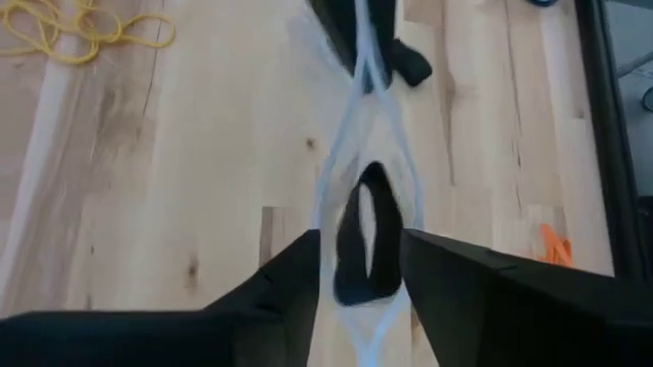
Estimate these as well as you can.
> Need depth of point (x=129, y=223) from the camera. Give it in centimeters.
About 25.2cm
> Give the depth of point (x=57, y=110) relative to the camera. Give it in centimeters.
About 25.7cm
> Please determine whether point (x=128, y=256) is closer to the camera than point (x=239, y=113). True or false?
True
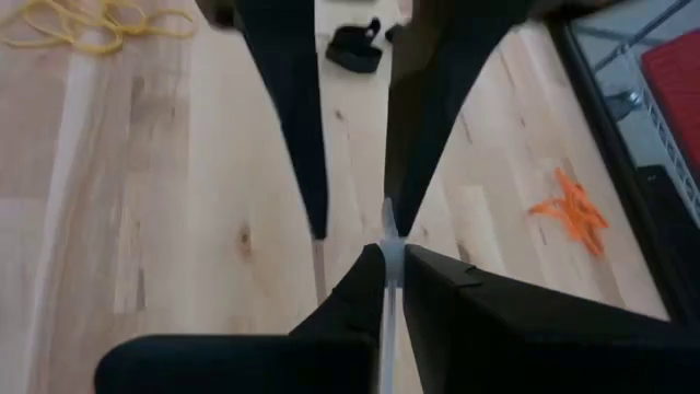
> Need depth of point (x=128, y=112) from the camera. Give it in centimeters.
About 27.6cm
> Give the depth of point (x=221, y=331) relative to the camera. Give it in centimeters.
About 24.0cm
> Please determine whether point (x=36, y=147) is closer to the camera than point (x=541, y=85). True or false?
True
